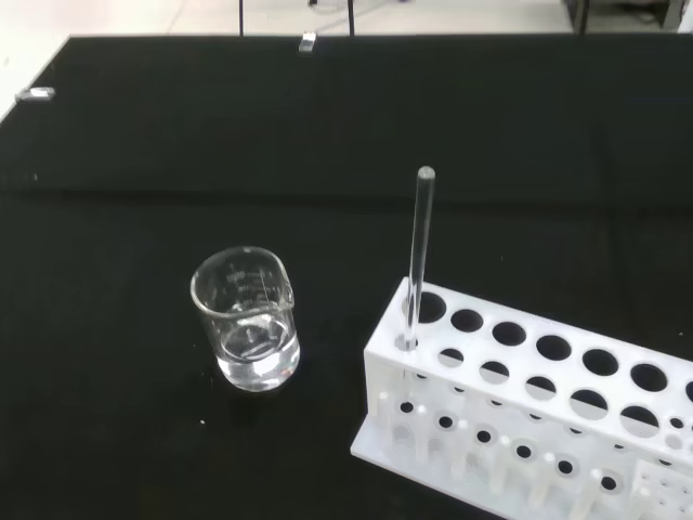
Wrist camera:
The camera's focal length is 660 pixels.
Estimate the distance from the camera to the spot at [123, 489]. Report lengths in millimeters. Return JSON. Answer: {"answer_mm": 469}
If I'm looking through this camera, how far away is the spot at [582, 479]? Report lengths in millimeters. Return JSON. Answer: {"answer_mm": 444}
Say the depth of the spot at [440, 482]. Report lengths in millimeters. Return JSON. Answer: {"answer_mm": 451}
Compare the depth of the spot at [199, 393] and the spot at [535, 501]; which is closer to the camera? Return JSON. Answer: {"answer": "spot at [535, 501]"}
